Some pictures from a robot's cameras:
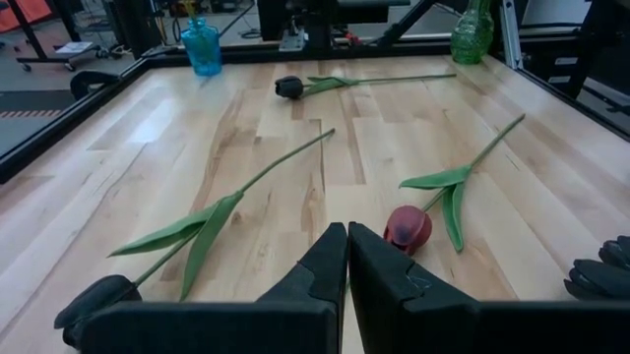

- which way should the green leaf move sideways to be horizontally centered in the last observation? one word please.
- Left.
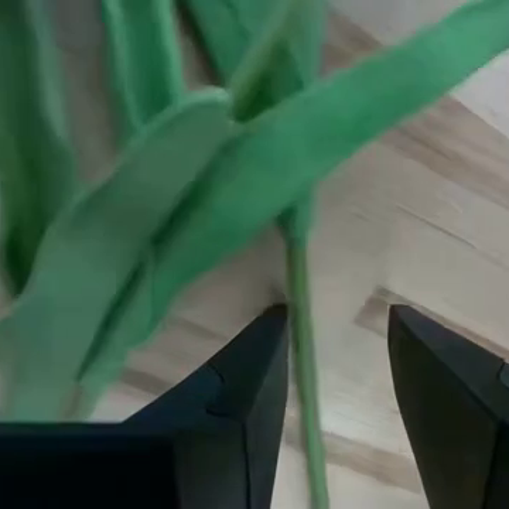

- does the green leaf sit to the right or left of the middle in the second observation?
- Left.
